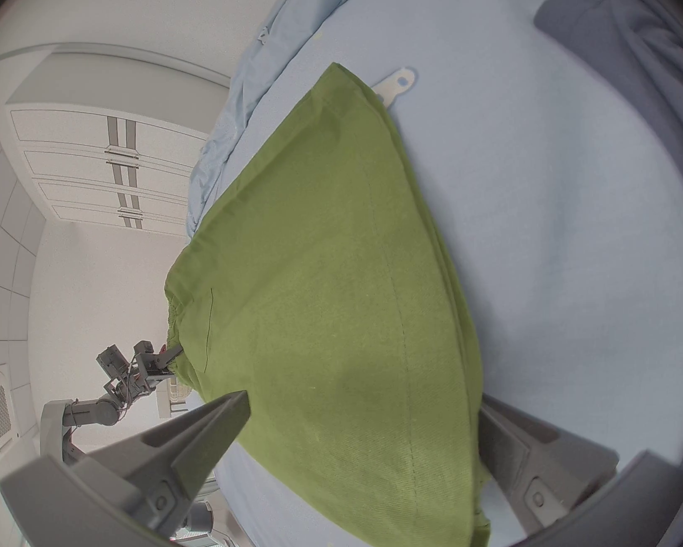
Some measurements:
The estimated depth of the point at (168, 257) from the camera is 216.7 cm.
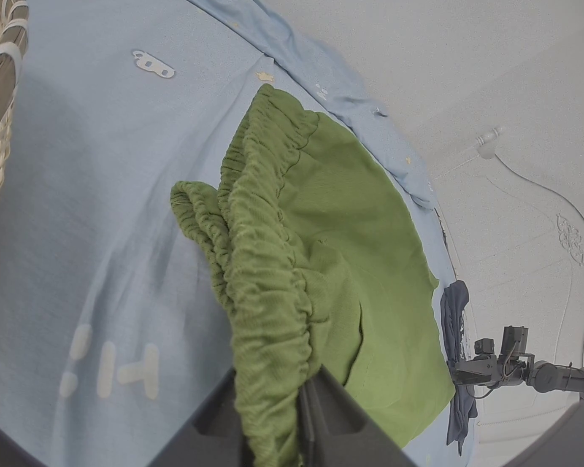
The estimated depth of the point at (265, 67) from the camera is 33.0 cm.
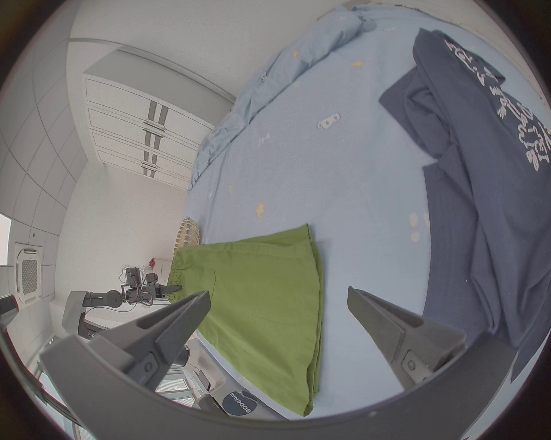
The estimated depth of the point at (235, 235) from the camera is 39.8 cm.
